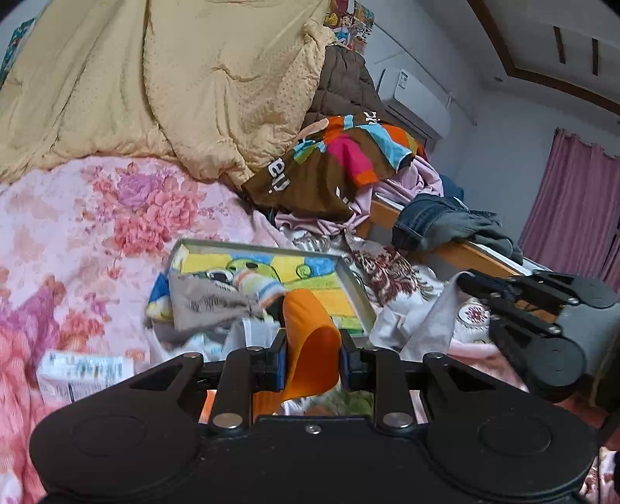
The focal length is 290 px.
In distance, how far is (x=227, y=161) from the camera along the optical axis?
0.752m

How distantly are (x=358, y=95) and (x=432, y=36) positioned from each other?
5.036 feet

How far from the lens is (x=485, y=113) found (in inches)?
94.13

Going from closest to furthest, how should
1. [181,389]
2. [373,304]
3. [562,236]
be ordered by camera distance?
[181,389] → [373,304] → [562,236]

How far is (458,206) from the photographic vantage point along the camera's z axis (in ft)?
2.287

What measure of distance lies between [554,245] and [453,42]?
200.9cm

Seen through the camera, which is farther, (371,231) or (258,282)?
(371,231)

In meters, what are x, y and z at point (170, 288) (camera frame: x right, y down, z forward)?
(-0.187, 0.027, 0.347)

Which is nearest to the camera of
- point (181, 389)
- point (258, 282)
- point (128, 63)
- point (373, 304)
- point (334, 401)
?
point (181, 389)

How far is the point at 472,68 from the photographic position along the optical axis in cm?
203.4

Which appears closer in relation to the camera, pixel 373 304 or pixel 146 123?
pixel 373 304

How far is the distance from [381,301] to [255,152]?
594 mm

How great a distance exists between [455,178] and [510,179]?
62.1 cm

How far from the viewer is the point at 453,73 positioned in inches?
76.47

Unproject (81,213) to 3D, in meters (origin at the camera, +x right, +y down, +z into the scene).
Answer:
(-0.497, -0.116, 0.466)

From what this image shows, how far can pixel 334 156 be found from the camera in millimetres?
739

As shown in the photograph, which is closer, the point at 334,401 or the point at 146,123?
the point at 334,401

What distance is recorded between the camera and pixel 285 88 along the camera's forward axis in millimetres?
814

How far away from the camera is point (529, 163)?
7.032 feet

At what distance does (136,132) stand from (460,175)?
296.7cm

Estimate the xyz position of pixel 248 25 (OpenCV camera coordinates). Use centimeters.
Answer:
(-27.1, -100.9, 86.9)

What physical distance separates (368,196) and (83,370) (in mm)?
734

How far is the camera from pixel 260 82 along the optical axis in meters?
0.889
